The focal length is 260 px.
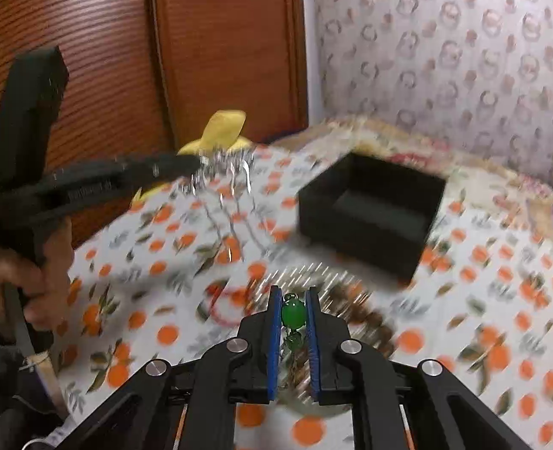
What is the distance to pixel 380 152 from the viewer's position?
3.605ft

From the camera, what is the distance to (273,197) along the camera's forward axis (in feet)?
1.154

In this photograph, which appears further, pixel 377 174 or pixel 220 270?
pixel 377 174

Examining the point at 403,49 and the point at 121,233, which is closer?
the point at 121,233

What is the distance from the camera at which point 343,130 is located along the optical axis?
47.96 inches

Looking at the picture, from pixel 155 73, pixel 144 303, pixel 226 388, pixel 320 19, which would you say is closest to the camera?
pixel 226 388

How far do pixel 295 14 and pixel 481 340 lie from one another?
142.7 cm

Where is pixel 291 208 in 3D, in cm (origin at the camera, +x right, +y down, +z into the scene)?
(1.8, -2.1, 32.8)

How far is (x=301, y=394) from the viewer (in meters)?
0.153

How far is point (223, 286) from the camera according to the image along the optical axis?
24.1 centimetres

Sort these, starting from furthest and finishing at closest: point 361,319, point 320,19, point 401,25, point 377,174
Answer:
point 320,19 > point 401,25 > point 377,174 > point 361,319

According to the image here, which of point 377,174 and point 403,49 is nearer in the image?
point 377,174

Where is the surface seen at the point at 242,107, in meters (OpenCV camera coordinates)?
(-0.149, -0.498, 1.030)

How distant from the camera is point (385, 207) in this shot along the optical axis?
1.010ft

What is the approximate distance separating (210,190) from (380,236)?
0.264 metres

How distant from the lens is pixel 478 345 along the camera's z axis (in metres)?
0.153

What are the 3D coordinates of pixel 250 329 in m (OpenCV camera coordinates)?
(-0.010, 0.039, 0.091)

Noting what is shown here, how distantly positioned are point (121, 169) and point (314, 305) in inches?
4.60

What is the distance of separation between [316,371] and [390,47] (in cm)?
217.9

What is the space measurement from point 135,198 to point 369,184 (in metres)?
0.547

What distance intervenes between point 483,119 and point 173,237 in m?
2.081

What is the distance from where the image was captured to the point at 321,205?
0.771 feet

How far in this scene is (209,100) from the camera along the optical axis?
0.886 m
